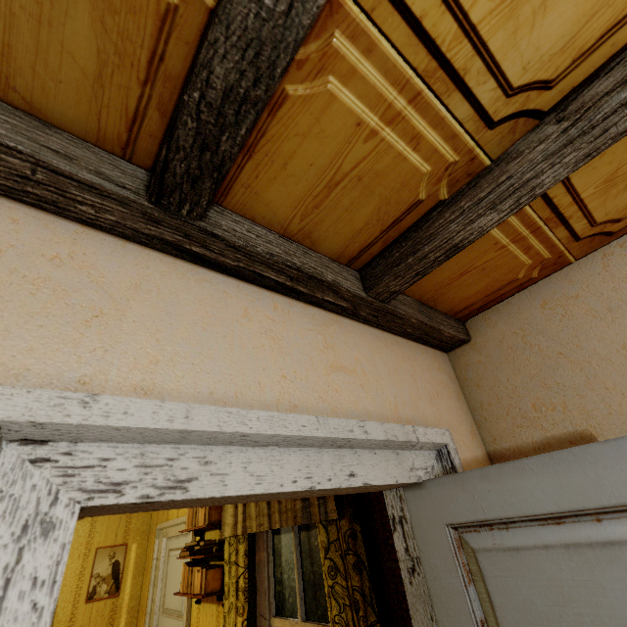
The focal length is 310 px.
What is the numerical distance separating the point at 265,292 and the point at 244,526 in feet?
8.27

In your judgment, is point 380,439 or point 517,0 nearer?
point 517,0

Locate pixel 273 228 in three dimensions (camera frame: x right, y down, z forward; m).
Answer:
(-0.14, -0.30, 1.12)

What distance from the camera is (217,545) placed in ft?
10.9

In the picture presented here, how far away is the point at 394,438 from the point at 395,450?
82 mm

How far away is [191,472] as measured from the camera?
72 cm

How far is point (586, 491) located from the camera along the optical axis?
0.83 metres

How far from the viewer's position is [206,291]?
1.02 meters

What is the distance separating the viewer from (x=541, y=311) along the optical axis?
5.18 feet

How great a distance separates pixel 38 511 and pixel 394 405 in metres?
1.14

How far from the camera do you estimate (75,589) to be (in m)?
4.44

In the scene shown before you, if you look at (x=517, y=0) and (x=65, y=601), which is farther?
(x=65, y=601)

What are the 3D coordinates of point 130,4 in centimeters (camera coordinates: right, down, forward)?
(-36, -61, 62)

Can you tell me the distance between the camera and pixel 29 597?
49 cm

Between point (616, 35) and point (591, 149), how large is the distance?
0.25m

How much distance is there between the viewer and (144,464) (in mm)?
669

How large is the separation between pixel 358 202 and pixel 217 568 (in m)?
3.67

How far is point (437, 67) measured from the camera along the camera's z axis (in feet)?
2.53

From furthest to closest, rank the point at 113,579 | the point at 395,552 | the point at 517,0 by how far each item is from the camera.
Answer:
the point at 113,579 > the point at 395,552 > the point at 517,0

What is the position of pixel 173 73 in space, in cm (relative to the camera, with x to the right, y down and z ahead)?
(-32, -55, 72)

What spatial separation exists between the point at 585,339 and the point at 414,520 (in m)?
1.10

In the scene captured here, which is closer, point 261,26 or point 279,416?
point 261,26

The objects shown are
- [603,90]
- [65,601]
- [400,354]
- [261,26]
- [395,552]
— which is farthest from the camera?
[65,601]
